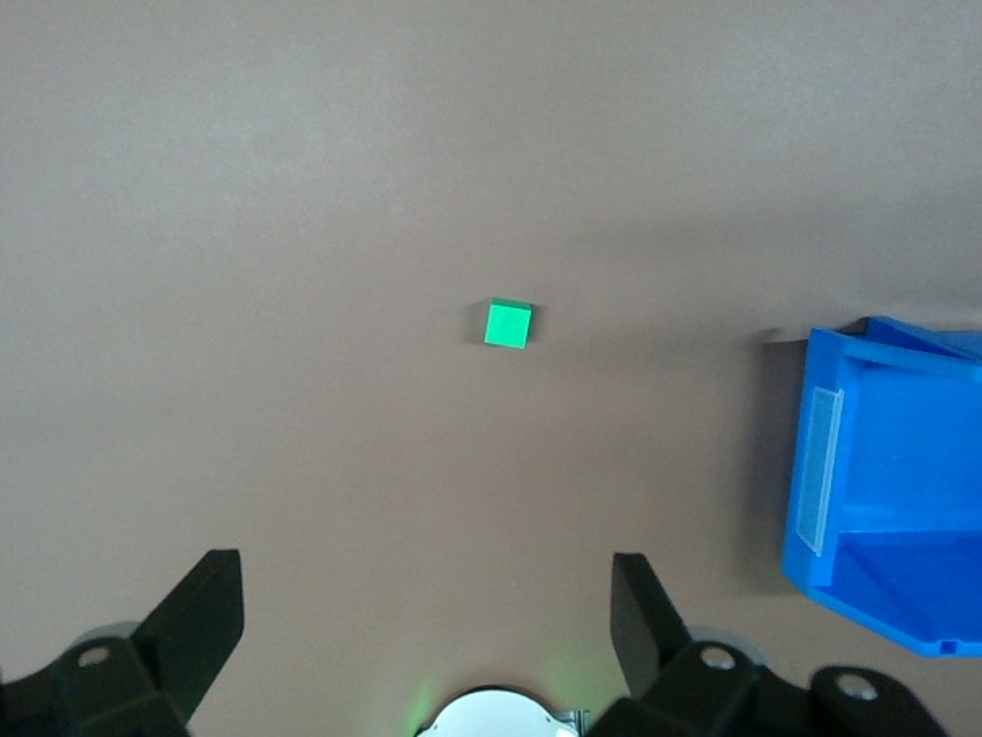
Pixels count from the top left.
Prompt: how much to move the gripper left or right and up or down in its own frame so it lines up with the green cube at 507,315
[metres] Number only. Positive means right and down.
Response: 0.045, -0.063

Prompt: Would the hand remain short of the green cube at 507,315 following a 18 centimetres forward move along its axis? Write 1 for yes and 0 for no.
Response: 1

